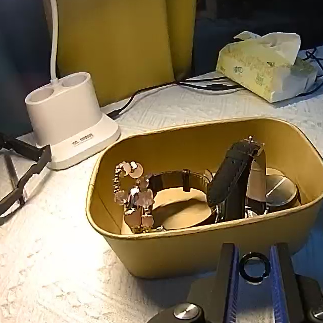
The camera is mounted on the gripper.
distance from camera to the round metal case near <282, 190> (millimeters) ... 233
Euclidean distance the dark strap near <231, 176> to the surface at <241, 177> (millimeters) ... 9
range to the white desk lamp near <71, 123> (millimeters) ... 372
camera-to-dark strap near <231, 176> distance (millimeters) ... 180
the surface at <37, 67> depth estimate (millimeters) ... 411
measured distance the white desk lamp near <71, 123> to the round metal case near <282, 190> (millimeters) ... 260
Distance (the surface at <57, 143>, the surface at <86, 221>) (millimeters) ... 140
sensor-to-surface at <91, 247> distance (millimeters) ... 244
